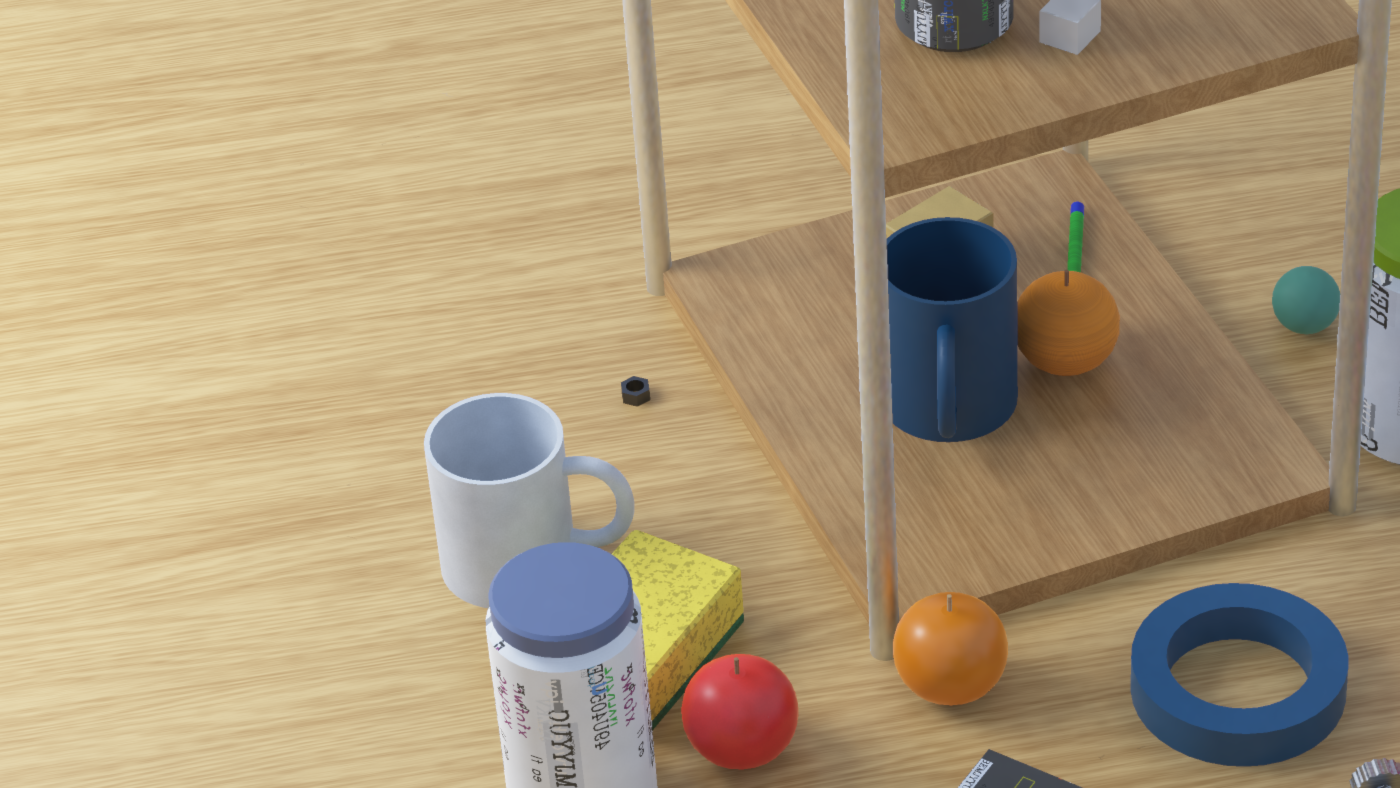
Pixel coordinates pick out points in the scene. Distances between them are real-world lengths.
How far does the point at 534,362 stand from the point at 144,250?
0.903ft

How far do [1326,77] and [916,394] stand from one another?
1.467ft

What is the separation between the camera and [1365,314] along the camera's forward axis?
205.2cm

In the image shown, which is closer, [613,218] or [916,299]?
[916,299]

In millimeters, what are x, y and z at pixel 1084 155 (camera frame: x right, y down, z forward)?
(237, -147, 2383)

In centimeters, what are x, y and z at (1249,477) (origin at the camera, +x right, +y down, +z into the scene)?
(30.4, 4.6, 214.6)

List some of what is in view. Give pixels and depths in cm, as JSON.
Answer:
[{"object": "mug", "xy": [506, 488], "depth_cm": 206.8}, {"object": "block", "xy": [1070, 24], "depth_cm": 193.1}]

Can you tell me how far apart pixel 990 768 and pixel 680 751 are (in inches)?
6.68

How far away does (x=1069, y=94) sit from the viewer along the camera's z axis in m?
1.916

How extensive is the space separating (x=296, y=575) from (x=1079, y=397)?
45.4 centimetres

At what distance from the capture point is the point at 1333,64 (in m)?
1.945

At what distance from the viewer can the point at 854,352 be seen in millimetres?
2248

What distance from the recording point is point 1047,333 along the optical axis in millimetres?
2186

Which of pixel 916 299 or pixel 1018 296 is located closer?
pixel 916 299

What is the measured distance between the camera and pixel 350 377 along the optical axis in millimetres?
2284

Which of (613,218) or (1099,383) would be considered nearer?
(1099,383)

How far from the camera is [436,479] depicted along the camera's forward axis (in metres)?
2.084

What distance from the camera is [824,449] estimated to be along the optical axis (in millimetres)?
2184
